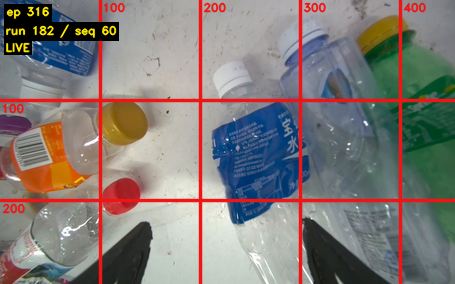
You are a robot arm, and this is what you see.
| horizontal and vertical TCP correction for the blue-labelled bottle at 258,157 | 25 millimetres right and 25 millimetres up |
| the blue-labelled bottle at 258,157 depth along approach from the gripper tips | 32 millimetres |
